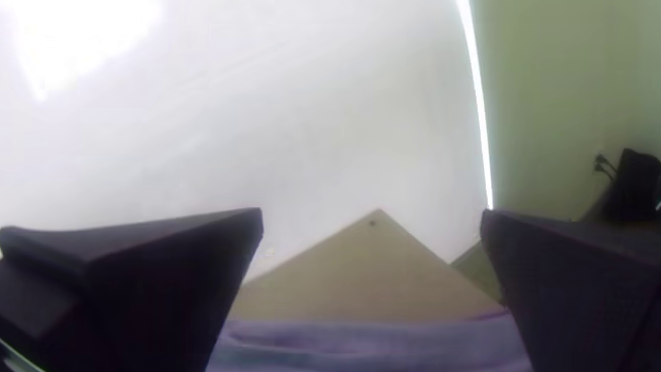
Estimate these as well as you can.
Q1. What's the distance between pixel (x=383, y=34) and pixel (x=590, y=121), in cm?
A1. 80.7

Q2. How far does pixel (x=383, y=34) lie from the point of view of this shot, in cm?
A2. 47.9

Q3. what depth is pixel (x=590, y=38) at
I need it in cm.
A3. 70.7

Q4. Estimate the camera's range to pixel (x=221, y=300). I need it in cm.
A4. 8.5

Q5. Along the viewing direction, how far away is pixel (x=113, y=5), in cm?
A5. 32.3

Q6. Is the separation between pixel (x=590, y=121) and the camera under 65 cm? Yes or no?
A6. No.

